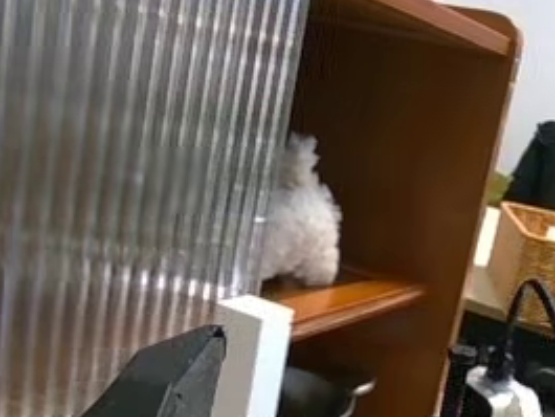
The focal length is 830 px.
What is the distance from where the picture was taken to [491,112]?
0.473 m

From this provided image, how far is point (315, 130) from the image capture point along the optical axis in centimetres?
52.9

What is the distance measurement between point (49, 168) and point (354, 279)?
273 millimetres

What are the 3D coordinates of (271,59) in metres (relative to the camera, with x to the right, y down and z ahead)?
(-0.001, -0.051, 0.297)

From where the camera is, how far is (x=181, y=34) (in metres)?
0.259

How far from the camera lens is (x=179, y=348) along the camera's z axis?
99 mm

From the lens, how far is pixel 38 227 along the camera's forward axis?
0.233m

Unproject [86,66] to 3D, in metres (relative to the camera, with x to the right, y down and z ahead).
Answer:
(-0.049, -0.037, 0.234)

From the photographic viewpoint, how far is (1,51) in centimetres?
21.3

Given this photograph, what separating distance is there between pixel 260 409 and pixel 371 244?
0.751 feet

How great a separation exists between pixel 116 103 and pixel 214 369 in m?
0.151

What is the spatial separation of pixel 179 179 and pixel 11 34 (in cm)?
7.3

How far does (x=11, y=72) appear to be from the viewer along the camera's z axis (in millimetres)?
216

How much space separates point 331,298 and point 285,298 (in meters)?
0.028

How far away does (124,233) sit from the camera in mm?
258

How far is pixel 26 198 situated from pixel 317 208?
21.2cm

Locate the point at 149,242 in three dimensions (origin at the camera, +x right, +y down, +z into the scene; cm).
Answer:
(-3.9, 1.1, 26.7)

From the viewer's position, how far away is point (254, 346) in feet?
0.958
